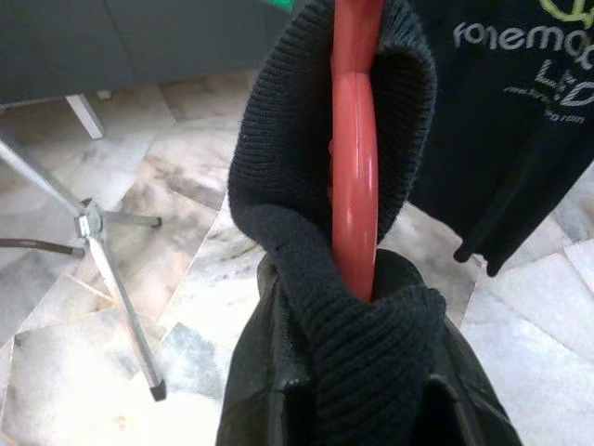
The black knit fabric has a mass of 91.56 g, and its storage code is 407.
Q1. distance from the point @ (355,185) to the black collar @ (279,185)?
A1. 3.1 cm

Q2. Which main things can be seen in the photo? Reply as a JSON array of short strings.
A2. ["black ribbed knit fabric", "glossy red rod-like object", "metal stand legs", "black hanging item with printed lettering", "tiled floor"]

Q3. quick q: the black collar @ (279,185) under 5 cm from the cam? (yes/no)
A3. No

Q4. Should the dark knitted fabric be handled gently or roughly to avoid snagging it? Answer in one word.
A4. Gently

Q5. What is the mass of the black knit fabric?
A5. 91.56 g

Q6. Is the surface at (20,316) nearer the camera than the surface at (149,173) is? (yes/no)
A6. Yes

Q7. From the camera, how far is the point @ (355,185)?
A7. 6.7 cm

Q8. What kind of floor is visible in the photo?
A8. The floor is made of pale, marble-like stone tiles with brownish veining.

